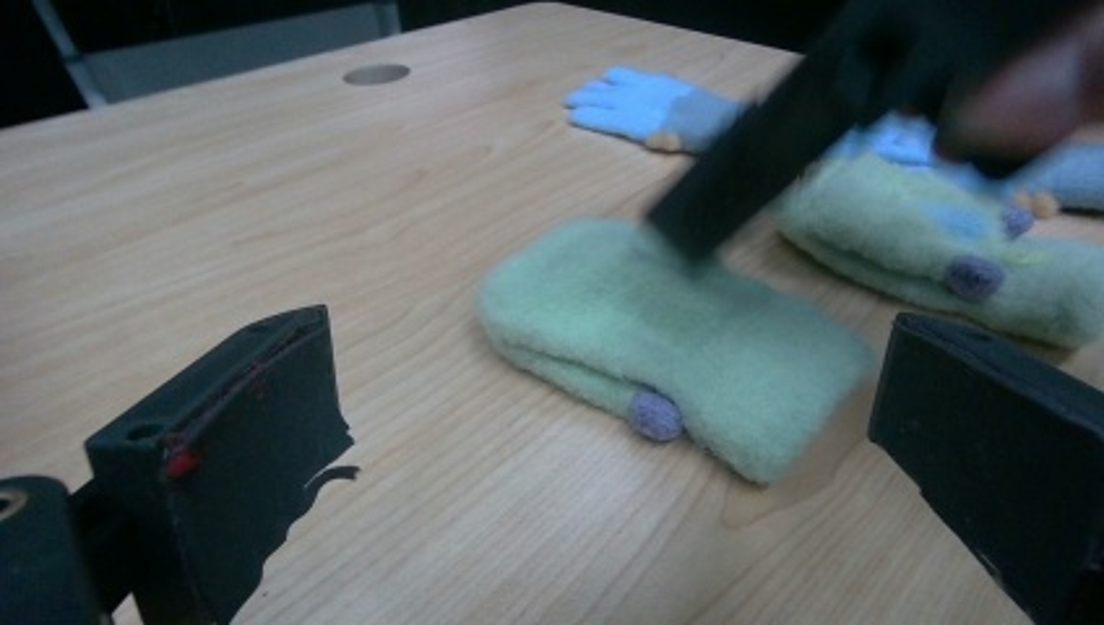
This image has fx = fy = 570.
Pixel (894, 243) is 2.0 cm above the table.
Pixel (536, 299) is 2.2 cm above the table.
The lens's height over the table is 13.5 cm.
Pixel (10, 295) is 0.0 cm above the table.
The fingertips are 5.5 cm off the table.
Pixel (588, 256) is 2.8 cm above the table.
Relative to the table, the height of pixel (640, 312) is 2.3 cm.
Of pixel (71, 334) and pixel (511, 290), pixel (71, 334) is lower.
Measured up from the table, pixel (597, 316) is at 2.1 cm.
